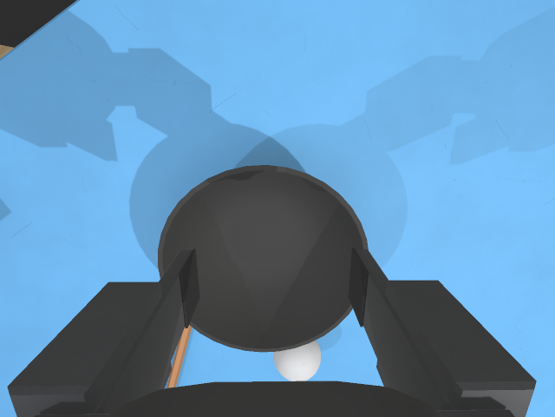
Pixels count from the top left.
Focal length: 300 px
<question>gripper axis vs the ball: inside 50 mm?</question>
<answer>no</answer>
<question>Where's the pencil relative to the claw, left or right?</question>
<answer>left</answer>
<question>What's the planar correction from the current tool axis to the point at (476, 297) in mm?</question>
<answer>175 right and 87 down</answer>
<question>Relative distance to fingertips: is the point at (437, 2) or the bowl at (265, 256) closer?</question>
<answer>bowl</answer>
<question>Left or right of the claw is the point at (191, 129)?</question>
<answer>left</answer>
<question>Does pointing the jaws straight at the point at (191, 129) require an upward or a downward shift in the gripper camera image?</question>
<answer>up</answer>
<question>For this image, determine the depth of the ball. [mm] Just the number.</question>
<answer>235</answer>
